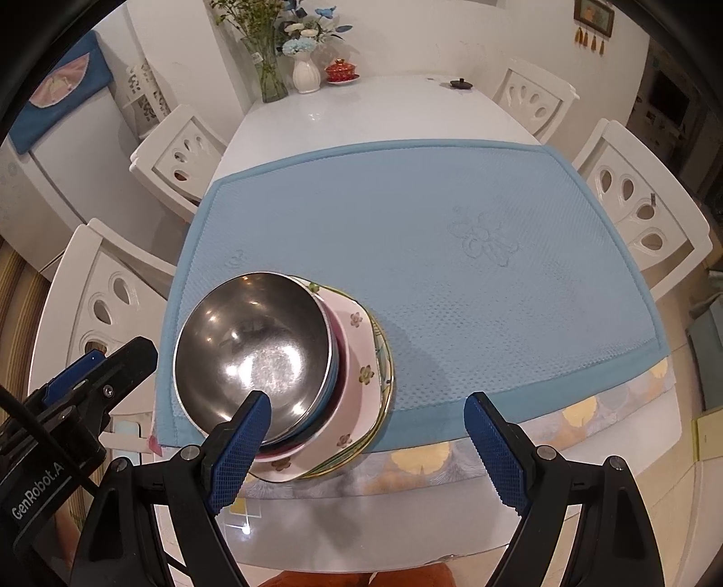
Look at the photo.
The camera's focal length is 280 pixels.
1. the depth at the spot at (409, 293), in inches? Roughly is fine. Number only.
12
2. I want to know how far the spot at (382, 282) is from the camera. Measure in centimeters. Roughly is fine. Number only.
31
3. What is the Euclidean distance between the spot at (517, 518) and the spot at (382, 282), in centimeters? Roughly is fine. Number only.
30
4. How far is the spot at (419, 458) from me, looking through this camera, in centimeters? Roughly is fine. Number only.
23
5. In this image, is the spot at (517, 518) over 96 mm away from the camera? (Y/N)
Y.
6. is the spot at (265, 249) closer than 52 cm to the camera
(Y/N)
Y.
